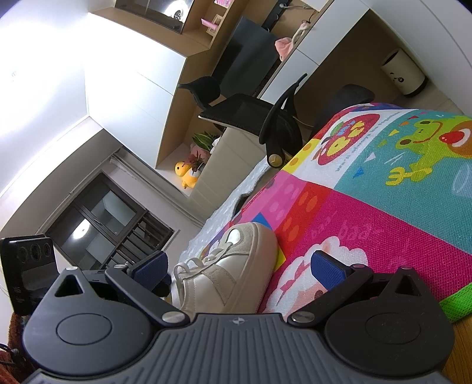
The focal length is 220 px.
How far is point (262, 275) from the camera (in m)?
0.234
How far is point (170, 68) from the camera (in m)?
1.354
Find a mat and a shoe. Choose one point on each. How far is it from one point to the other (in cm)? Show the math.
Mat: at (383, 207), depth: about 13.8 cm
Shoe: at (230, 272), depth: about 22.5 cm
Gap in the image plane: about 13.6 cm
Depth gap = 22.5 - 13.8 = 8.7 cm
Distance = sqrt(gap in the image plane^2 + depth gap^2) = sqrt(13.6^2 + 8.7^2) = 16.1 cm
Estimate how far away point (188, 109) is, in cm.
198.7
